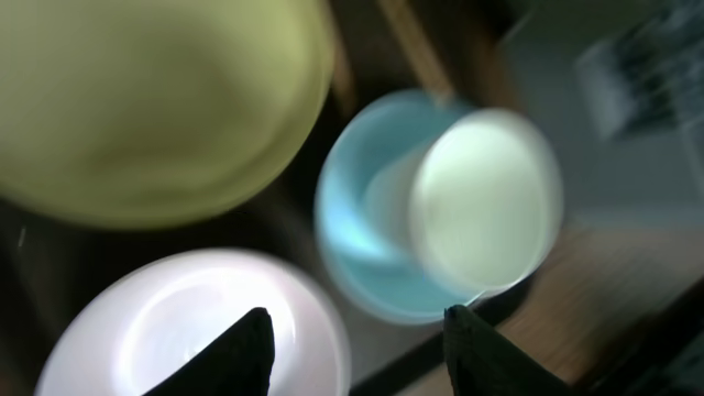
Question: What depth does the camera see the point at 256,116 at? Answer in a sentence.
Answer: The point at 256,116 sits 20.4 centimetres from the camera.

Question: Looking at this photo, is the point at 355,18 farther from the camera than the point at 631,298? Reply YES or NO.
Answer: NO.

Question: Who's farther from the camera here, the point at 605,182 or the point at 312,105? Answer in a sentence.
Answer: Ranking the point at 605,182 and the point at 312,105 by depth, the farther comes out as the point at 605,182.

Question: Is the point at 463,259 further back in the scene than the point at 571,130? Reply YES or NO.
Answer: NO.

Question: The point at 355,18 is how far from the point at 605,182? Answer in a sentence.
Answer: Between the point at 605,182 and the point at 355,18, the distance is 20.7 centimetres.

